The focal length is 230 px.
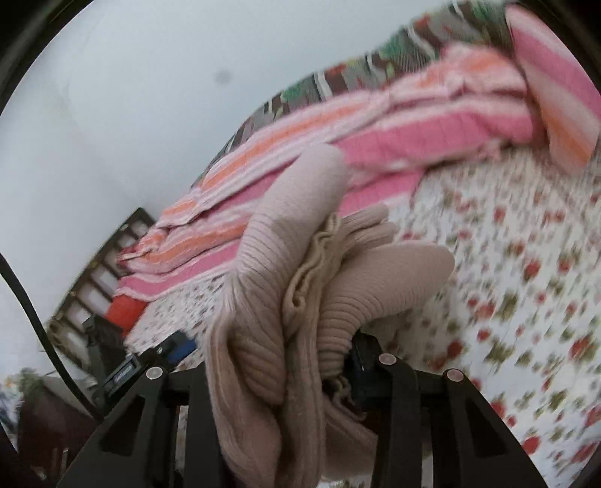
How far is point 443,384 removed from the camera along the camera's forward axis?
0.063 meters

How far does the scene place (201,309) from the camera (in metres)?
0.498

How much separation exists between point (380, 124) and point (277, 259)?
1.258 ft

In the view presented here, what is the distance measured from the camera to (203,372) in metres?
0.069

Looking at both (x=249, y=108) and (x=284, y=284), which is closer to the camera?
(x=284, y=284)

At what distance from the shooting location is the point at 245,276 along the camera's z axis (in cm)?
8.4

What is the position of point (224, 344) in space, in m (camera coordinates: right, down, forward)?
(-0.026, 0.029, 0.068)

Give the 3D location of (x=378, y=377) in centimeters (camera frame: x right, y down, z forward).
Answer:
(2.6, 4.4, 7.2)

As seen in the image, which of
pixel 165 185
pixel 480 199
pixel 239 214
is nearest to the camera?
pixel 480 199

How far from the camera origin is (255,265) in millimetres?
87

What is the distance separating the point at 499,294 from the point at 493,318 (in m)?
0.029

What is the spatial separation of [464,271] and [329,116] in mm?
377

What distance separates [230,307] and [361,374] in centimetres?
5.3

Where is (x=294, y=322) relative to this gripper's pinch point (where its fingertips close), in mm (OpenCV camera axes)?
(-5, -12, -46)

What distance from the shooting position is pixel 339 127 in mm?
380

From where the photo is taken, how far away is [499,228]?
0.713ft

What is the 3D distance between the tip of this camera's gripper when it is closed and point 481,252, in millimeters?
226

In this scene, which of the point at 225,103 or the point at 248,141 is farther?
the point at 225,103

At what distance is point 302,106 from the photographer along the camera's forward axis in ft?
1.512

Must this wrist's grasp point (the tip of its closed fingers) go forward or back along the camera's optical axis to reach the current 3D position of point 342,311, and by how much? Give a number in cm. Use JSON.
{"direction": "back", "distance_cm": 3.4}

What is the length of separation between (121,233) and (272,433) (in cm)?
142.4

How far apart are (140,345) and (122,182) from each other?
3.346 ft

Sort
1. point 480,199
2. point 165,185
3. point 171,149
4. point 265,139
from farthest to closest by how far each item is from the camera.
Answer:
point 165,185 → point 171,149 → point 265,139 → point 480,199

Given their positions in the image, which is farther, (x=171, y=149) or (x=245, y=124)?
(x=171, y=149)

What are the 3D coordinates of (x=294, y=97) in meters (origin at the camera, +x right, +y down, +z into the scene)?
(-0.027, -0.397, 0.480)

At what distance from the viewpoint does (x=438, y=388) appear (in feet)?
0.206

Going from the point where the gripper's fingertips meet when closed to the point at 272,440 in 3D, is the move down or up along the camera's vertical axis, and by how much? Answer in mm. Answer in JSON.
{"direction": "down", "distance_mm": 25}
